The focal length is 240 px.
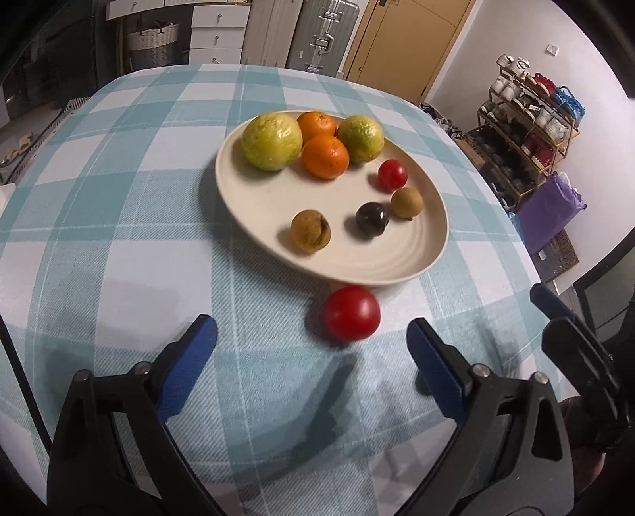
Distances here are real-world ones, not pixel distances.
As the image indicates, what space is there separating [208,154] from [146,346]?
18.5cm

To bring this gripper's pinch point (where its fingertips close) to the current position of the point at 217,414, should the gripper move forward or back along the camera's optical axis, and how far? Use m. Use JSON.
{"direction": "back", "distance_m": 0.024}

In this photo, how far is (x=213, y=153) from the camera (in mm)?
220

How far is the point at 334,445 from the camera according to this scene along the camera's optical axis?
11.2 centimetres

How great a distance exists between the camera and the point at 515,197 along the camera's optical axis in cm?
125.2

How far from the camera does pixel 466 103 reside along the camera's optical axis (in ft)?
5.770

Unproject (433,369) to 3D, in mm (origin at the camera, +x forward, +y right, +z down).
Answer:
(80, 48, 48)

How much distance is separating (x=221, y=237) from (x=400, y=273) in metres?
0.136

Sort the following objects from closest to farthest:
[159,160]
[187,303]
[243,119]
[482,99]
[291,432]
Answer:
[291,432]
[187,303]
[159,160]
[243,119]
[482,99]

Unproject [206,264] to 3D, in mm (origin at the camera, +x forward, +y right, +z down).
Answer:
(157, -72, 11)

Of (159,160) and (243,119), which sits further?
(243,119)

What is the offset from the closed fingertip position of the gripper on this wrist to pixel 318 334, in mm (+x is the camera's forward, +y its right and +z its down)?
(21, 4, 21)

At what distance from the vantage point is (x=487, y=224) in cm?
29.6

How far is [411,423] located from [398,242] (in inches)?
5.95

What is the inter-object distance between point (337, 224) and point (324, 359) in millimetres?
109

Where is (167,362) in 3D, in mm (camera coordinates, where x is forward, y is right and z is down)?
(66, -49, 39)

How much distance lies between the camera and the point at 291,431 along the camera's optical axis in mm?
112

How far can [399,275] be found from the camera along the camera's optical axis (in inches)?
6.72

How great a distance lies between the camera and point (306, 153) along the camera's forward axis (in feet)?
0.702

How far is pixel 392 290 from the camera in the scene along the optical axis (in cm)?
18.6

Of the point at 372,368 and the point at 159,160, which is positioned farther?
the point at 159,160

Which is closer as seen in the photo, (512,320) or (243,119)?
(512,320)

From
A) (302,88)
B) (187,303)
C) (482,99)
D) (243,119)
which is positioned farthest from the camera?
(482,99)

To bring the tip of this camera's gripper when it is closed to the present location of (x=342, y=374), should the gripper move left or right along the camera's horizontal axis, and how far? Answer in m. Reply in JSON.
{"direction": "right", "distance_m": 0.020}

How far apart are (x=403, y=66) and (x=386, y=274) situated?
2699 mm

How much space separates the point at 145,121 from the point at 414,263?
0.348 meters

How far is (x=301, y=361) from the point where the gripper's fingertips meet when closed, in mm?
36
